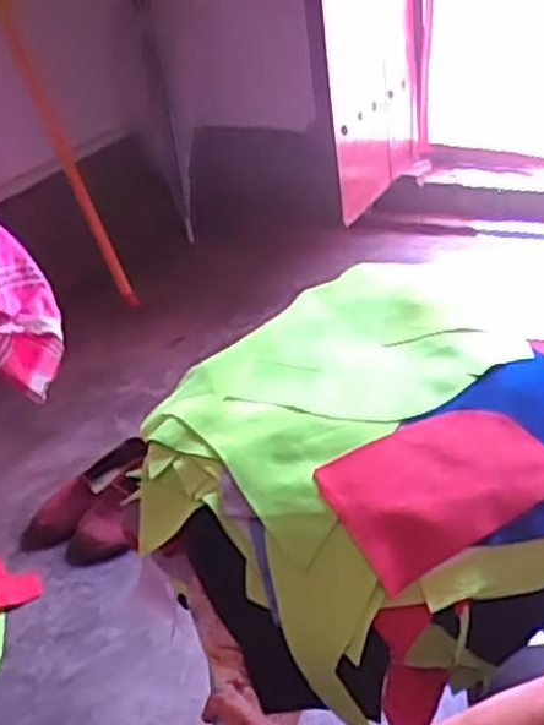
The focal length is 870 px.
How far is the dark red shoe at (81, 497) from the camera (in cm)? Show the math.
Edges: (20, 545), (146, 452)
Physical span parallel to the image plane ≈ 22.8 cm
Apparent span = √((146 - 20)² + (545 - 452)²) = 157 px
Depth = focal length × physical span / apparent span = 870 × 22.8 / 157 = 126.3 cm
